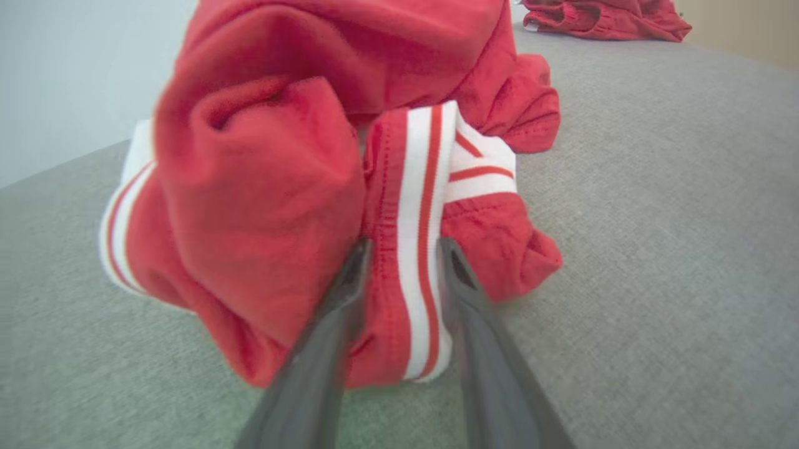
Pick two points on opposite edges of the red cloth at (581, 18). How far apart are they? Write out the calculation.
Real span ≈ 18.4 cm
Edges: (525, 17), (683, 21)
Span in pixels = √((683 − 525)² + (21 − 17)²) = 158 px
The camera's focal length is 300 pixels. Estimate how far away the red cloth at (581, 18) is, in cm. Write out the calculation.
Depth = focal length × real span ÷ span in pixels = 300 × 18.4 ÷ 158 = 34.9 cm
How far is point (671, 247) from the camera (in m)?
0.140
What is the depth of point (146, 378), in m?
0.102
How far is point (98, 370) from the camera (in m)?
0.104
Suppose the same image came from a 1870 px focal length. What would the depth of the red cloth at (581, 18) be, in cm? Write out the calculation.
Depth = focal length × real span ÷ span in pixels = 1870 × 18.4 ÷ 158 = 217.8 cm
